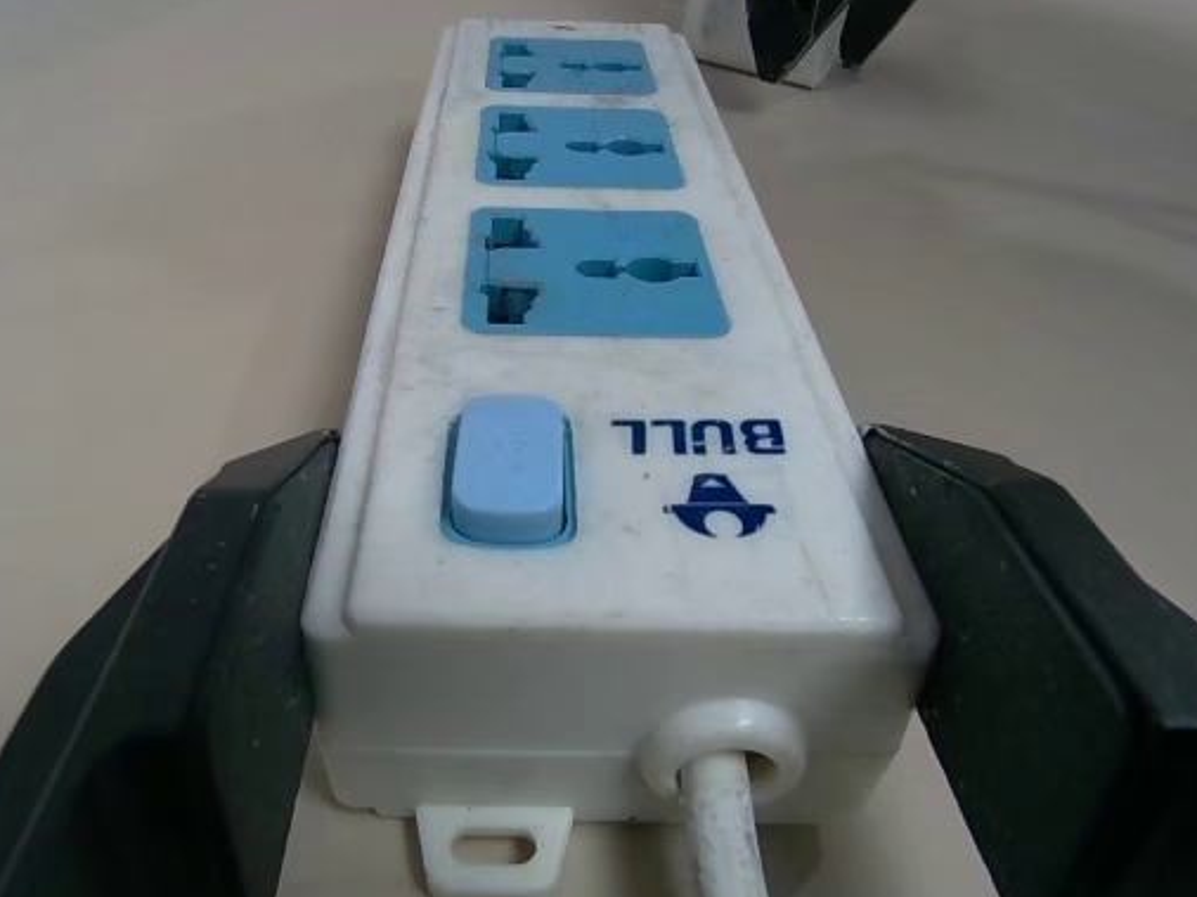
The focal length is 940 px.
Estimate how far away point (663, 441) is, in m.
0.10
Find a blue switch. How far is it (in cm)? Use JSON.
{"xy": [512, 450], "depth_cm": 9.1}
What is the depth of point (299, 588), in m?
0.08
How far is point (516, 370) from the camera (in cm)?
10.7
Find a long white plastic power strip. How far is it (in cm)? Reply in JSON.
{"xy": [611, 562], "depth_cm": 8.4}
